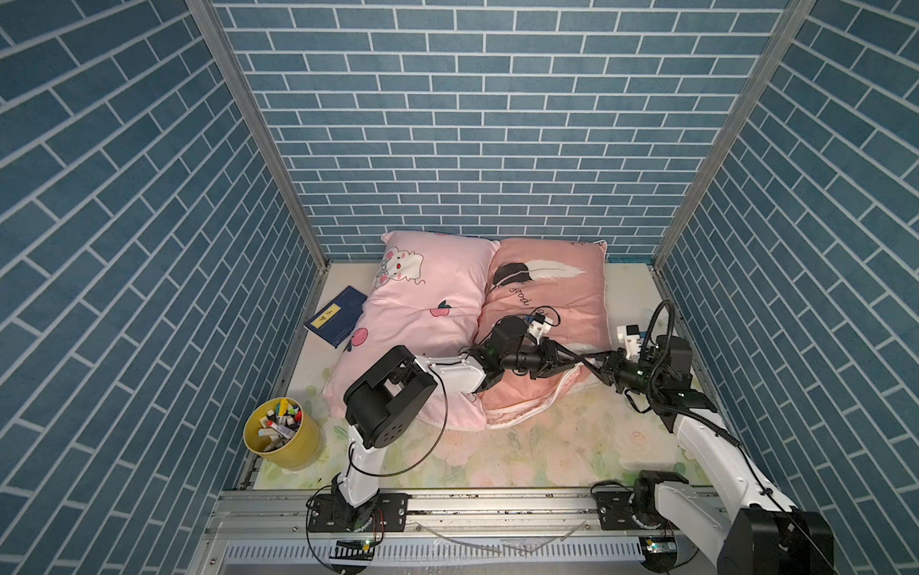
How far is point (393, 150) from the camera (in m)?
0.961
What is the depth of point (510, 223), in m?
1.153
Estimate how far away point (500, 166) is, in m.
0.998
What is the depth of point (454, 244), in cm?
114.6
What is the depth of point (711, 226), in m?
0.998
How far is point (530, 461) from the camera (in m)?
0.821
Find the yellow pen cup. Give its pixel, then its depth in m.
(277, 431), 0.738 m
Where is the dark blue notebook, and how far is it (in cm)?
(337, 319), 107.5 cm
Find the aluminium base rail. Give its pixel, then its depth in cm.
(553, 531), 73.7 cm
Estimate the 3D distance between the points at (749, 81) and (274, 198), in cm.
123.8
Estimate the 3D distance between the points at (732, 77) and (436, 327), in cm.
92.5
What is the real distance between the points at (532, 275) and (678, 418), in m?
0.591
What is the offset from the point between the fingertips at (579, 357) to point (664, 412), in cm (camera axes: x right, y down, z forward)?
9.0, 5.9, -20.1
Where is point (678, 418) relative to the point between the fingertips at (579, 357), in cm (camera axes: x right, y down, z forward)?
9.8, 5.7, -23.1
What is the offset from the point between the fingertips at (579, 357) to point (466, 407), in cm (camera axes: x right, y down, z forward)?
-26.1, 11.6, 0.5
